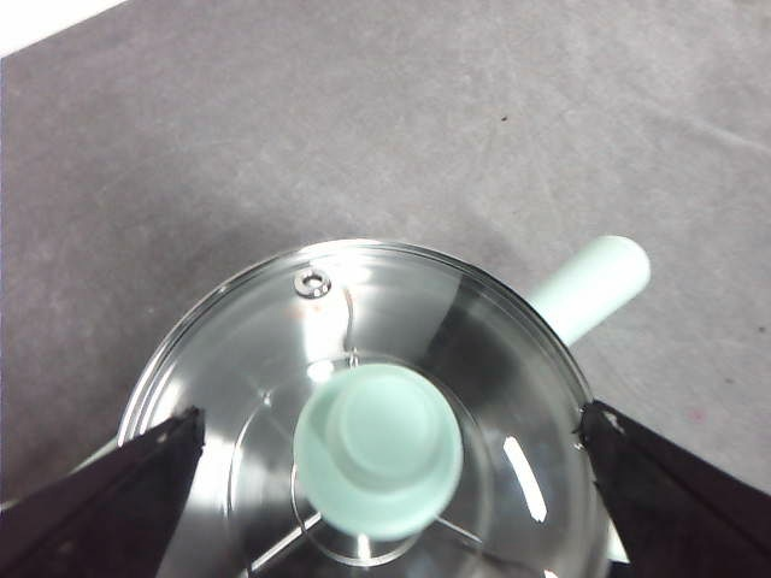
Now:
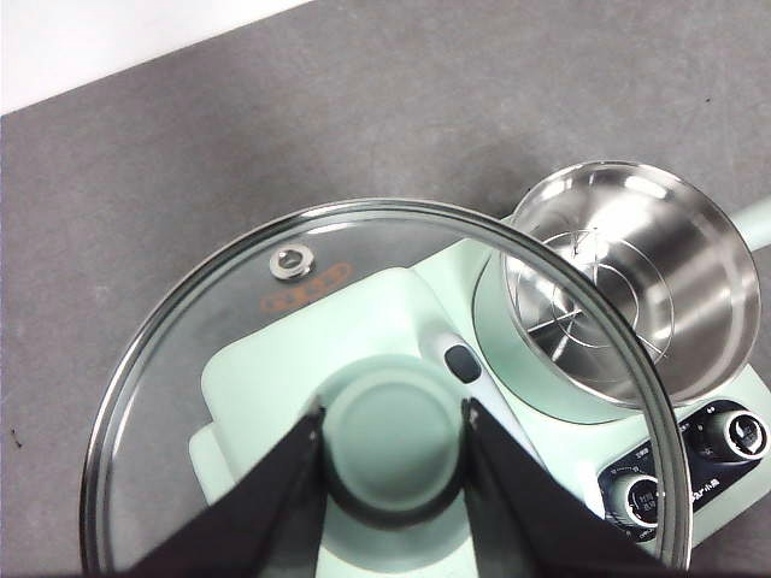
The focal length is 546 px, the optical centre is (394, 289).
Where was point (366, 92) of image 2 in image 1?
[37, 192]
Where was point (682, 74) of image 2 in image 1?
[467, 93]
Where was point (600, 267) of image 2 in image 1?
hidden
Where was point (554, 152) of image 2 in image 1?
[321, 223]
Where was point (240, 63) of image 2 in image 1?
out of view
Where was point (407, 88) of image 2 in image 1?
[100, 175]
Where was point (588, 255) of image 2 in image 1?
hidden
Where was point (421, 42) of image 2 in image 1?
[116, 110]
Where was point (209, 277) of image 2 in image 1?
moved
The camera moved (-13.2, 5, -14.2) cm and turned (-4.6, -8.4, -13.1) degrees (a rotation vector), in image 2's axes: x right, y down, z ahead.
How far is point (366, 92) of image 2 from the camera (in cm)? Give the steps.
Match in image 1: (37, 192)
Lens distortion: small
Corrected for the turn = (37, 192) rotated by (4.6, 8.4, 13.1) degrees = (168, 90)
Disparity in x = 168 - 366 = -198 px
Pixels from centre = 168 - 394 = -226 px
Depth = (focal length · move right - pixels from centre · move ahead) / disparity = (546 · (-13.2) - (-226) · (-14.2)) / (-198) = (-7207.2 - 3209.2) / (-198) = -10416.4 / (-198) = 52.6 cm
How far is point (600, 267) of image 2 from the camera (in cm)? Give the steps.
Match in image 1: hidden, so can't triangulate
Estimated depth ≈ 38.9 cm
